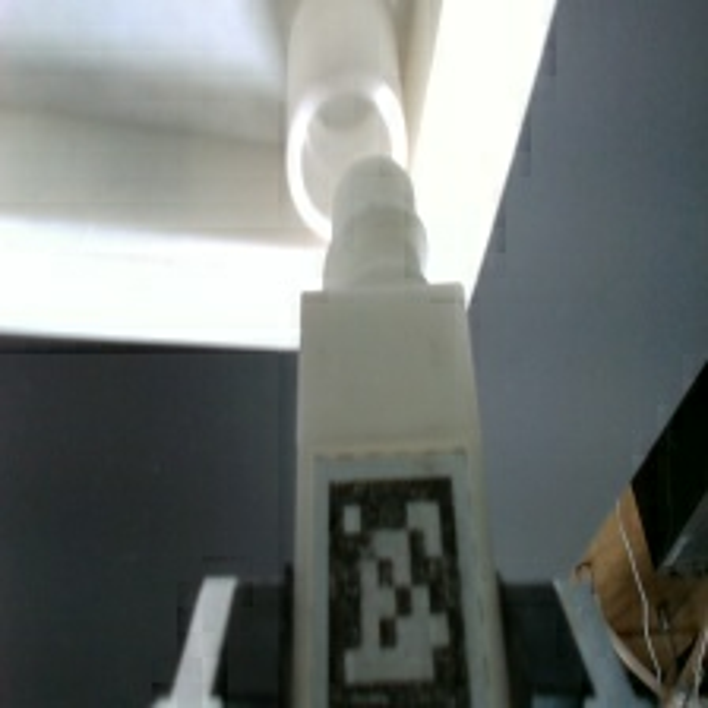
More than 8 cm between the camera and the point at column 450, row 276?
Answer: Yes.
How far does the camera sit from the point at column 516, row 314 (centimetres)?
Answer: 22.1 cm.
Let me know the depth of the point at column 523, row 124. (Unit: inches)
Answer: 7.0 in.
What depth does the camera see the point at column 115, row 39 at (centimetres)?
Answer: 14.5 cm.
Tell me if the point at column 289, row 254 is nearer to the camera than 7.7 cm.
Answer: No.
